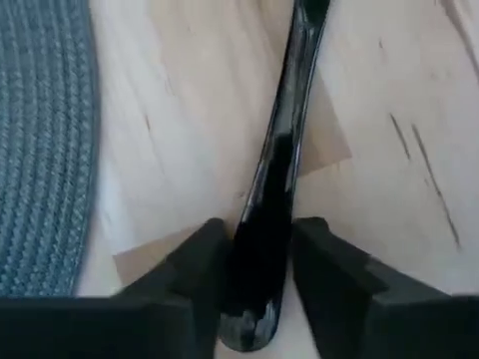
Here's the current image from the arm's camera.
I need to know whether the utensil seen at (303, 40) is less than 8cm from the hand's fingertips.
yes
